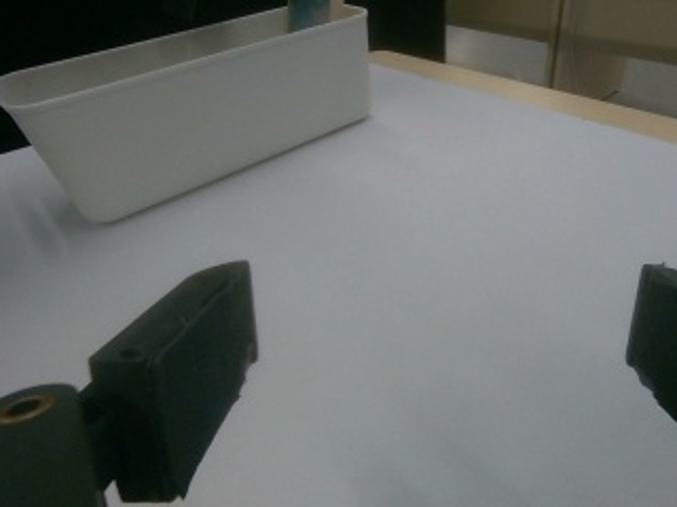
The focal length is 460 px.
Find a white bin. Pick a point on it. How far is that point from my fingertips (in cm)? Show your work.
Where the fingertips would meet: at (435, 280), depth ≈ 11.2 cm
White bin: at (151, 115), depth ≈ 31.5 cm
Ahead = object depth - fingertip depth = 31.5 - 11.2 = 20.3 cm
Right of the fingertips ≈ -18.0 cm
Down from the fingertips ≈ -10.2 cm
Distance = √(ahead² + right² + down²) = √(20.3² + (-18.0)² + (-10.2)²) = 29.0 cm
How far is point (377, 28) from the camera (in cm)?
116.0
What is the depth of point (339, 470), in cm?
18.6
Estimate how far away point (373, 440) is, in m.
0.195
